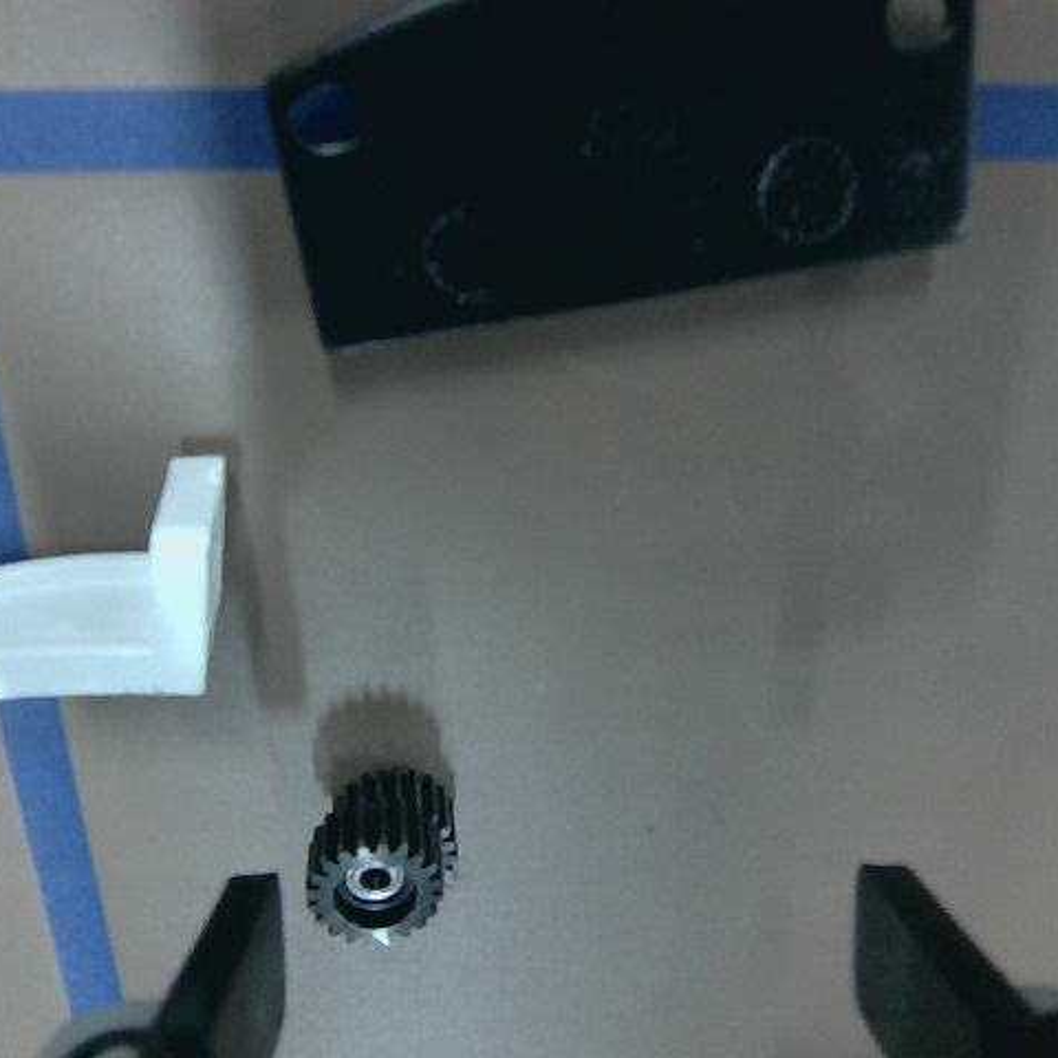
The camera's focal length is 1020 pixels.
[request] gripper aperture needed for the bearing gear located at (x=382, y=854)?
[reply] 2.5 centimetres
